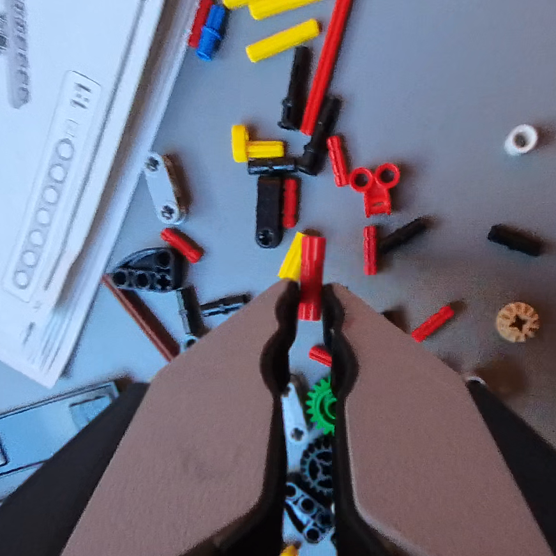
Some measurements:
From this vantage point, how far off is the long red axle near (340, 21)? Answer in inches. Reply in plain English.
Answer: Around 6.5 inches.
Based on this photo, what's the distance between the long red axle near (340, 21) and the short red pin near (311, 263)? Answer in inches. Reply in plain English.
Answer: About 3.0 inches.
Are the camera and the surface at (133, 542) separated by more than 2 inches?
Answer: Yes
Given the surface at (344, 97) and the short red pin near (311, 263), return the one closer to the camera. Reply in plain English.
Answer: The closer one is the short red pin near (311, 263).
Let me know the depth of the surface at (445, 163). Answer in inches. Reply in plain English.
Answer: Its depth is about 6.5 inches.
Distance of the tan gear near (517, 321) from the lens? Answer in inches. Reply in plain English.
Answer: Roughly 6.3 inches from the viewpoint.
